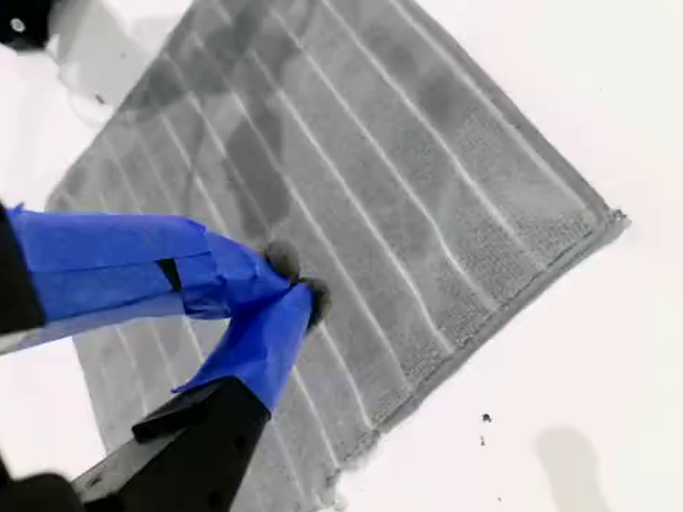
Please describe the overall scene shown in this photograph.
A grey cloth with pale stripes lies spread out on a white surface. A gripper with fingers wrapped in blue tape and dark tips reaches over it from the left. A few small dark specks are visible on the white surface.
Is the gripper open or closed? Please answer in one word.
Closed
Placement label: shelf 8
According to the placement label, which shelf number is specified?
Shelf 8
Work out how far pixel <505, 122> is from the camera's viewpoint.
0.250 m.
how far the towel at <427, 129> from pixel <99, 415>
0.269 m.
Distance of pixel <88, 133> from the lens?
0.469 m.
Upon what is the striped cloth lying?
A white surface
